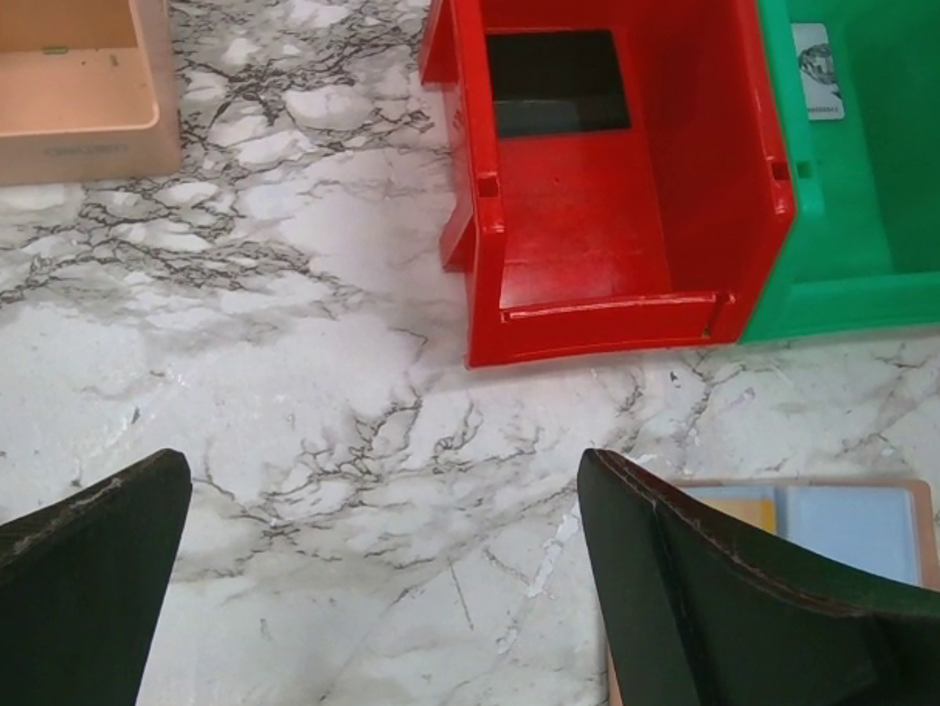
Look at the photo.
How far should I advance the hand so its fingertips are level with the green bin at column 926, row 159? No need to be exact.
20 cm.
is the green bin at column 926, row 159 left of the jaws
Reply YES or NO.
NO.
